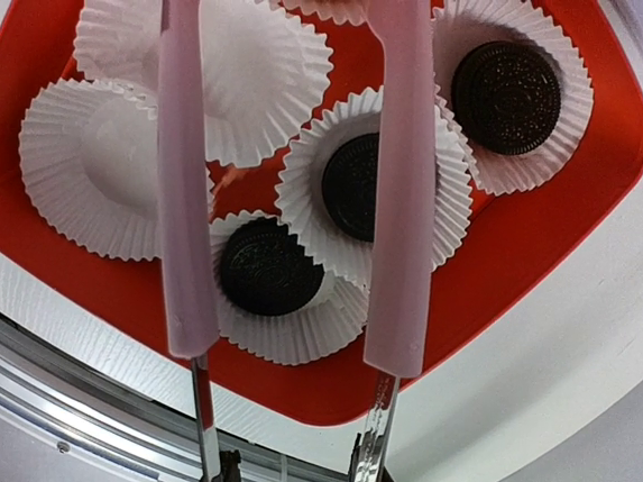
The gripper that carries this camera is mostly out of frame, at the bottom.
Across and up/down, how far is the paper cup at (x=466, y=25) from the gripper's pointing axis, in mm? right: 61 mm / up: 117 mm
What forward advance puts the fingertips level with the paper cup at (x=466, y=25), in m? 0.072 m
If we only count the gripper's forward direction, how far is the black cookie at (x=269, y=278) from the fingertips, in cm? 8.8 cm
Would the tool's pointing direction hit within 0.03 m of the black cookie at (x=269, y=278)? yes
